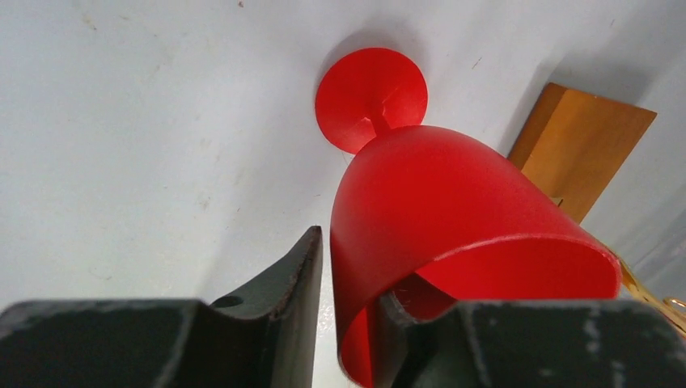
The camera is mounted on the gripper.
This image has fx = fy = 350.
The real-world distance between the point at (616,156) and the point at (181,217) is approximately thirty-seven centimetres.
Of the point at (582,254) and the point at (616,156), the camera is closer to the point at (582,254).
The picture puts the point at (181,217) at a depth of twenty-four centimetres.
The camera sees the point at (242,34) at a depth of nineteen centimetres.
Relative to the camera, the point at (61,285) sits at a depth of twenty-five centimetres.
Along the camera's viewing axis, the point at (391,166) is twelve centimetres out.
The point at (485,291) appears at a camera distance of fourteen centimetres.
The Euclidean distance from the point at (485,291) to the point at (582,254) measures four centimetres.
